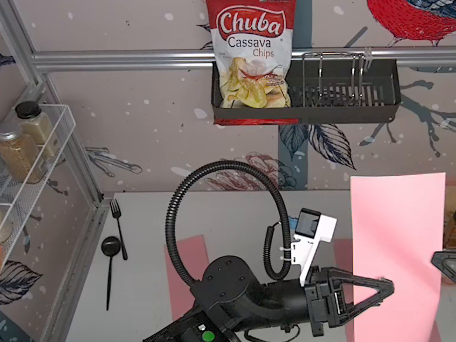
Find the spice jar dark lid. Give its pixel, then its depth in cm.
(37, 128), 82.3 cm
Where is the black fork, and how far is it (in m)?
(117, 212), 1.189 m
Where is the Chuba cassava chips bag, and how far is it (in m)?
(252, 31), 0.831 m
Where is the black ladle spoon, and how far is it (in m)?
(111, 246), 1.109 m
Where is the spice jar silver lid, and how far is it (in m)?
(20, 153), 0.766 m
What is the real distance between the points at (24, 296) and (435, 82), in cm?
108.4
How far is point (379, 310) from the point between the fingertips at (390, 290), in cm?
3.0
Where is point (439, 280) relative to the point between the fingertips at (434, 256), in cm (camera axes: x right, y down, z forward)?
1.1, 2.9, 1.0
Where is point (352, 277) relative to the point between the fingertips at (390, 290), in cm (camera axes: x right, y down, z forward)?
-4.9, -1.6, -0.7
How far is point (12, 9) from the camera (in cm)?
85.8
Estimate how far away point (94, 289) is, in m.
1.034
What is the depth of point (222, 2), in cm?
84.9
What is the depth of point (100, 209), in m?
1.242
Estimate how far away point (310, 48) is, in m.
0.969
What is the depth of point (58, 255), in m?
1.156
